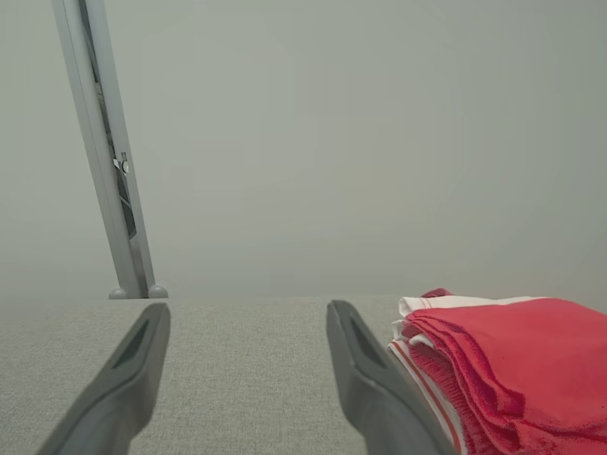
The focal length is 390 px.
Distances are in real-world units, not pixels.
Pixel 139,285 lies at a distance from pixel 347,73 of about 536mm.
In the depth comparison of pixel 374,376 and pixel 583,92, the closer one is pixel 374,376.
From the lens, pixel 67,113 is about 627mm away.
The camera's distance to pixel 347,73 comes out to 644mm.
The camera sees pixel 214,447 at a depth of 226mm.
The scene depth at pixel 139,285 is 746mm.
From the look of it, pixel 489,170 is 697mm from the camera.
